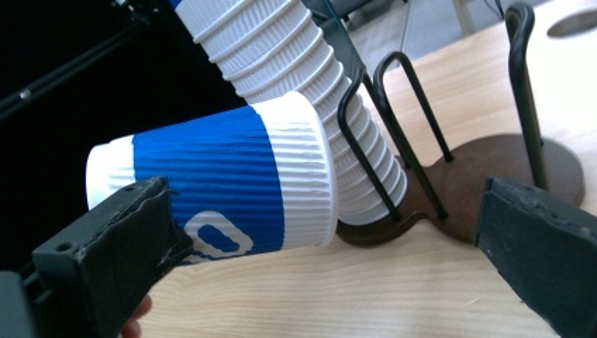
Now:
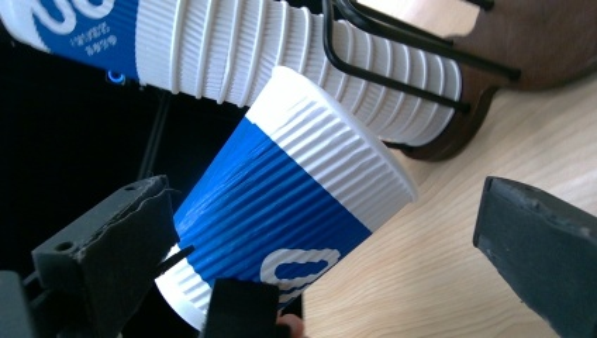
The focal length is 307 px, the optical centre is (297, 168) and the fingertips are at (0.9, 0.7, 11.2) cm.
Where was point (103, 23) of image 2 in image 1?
out of view
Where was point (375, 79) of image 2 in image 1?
[356, 151]
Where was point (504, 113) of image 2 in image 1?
[420, 237]
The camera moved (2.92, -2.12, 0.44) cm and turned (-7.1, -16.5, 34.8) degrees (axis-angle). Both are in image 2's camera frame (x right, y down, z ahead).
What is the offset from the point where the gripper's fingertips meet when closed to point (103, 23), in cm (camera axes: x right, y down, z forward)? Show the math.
In image 1: out of view, so can't triangulate
Estimated depth ~ 16.7 cm
Right of the camera ~ -10.7 cm
Down from the camera ~ -8.0 cm
Offset = (right, down, depth) - fingertips = (-10.7, -8.0, 16.7) - (0.9, 0.7, 11.2) = (-11.6, -8.7, 5.5) cm
Between the fingers? no
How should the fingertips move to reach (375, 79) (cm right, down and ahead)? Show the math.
In image 1: (356, 151)
Lens distortion: small
Corrected for the turn = (356, 151) rotated by (7.1, 16.5, -34.8) degrees = (417, 48)
Disparity in x = 417 - 375 = 42 px
Pixels from centre = 417 - 297 = 120 px
Depth = (focal length * move right - pixels from centre * move ahead) / disparity = (307 * 2.92 - 120 * 0.44) / 42 = (896.44 - 52.8) / 42 = 843.64 / 42 = 20.1 cm
Right of the camera = (x - centre x) * depth / focal length = (375 - 297) * 20.1 / 307 = 5.1 cm
Down from the camera = (y - centre y) * depth / focal length = (79 - 168) * 20.1 / 307 = -5.8 cm
Offset = (right, down, depth) - fingertips = (5.1, -5.8, 20.1) - (0.9, 0.7, 11.2) = (4.2, -6.5, 8.9) cm
Between the fingers? no
